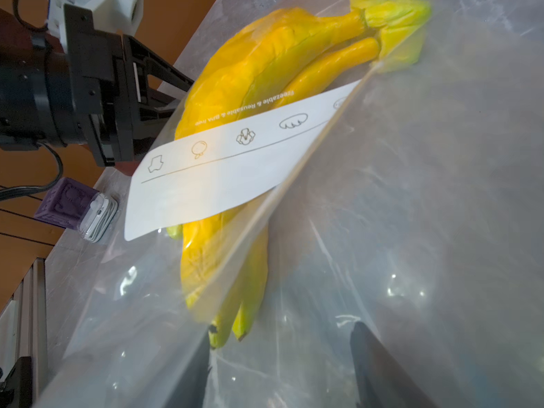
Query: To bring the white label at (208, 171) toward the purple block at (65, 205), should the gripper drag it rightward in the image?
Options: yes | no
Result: no
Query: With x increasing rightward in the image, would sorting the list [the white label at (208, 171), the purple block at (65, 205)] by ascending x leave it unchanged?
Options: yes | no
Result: no
